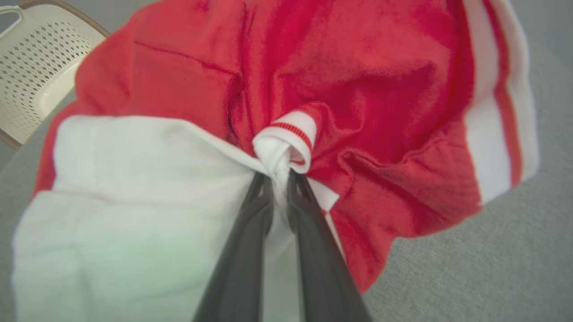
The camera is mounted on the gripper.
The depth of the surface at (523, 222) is 14.3 cm.
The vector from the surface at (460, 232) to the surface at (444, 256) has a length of 2.0 cm.
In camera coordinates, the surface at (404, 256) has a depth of 13.4 cm.
